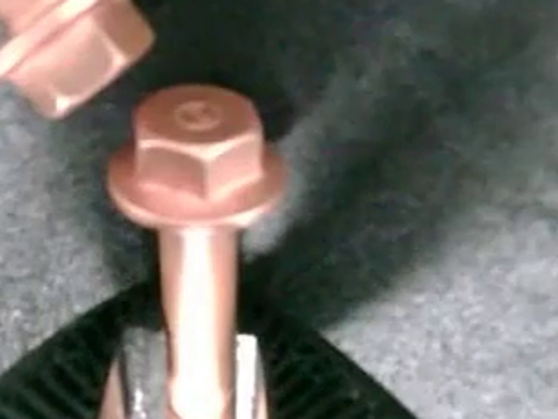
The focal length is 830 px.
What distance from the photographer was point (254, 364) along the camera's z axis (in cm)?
11.6

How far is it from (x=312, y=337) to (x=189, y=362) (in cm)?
1.7

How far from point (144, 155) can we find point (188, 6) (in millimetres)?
22

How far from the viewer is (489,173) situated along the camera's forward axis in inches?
4.22

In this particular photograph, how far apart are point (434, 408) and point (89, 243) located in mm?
57

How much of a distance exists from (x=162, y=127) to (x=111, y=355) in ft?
0.112

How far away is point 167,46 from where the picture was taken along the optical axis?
103mm

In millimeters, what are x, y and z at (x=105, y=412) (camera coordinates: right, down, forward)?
(-21, 25, 103)

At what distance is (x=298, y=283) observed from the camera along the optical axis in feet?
0.398

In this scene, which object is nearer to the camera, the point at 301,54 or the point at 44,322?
the point at 301,54

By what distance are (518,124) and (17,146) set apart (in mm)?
64

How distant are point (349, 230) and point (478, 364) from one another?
28 mm

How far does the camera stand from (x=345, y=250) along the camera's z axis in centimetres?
11.7

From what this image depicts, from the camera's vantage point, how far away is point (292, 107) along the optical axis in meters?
0.106

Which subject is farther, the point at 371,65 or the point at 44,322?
the point at 44,322

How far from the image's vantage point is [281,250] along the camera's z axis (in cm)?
11.9

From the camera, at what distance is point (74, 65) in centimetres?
9.1

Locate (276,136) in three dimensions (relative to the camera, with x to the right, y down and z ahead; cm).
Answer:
(0.0, -0.9, 10.9)

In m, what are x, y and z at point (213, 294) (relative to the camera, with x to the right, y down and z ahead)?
(-0.008, 0.011, 0.104)

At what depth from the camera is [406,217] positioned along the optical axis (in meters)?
0.113

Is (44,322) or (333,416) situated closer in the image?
(333,416)
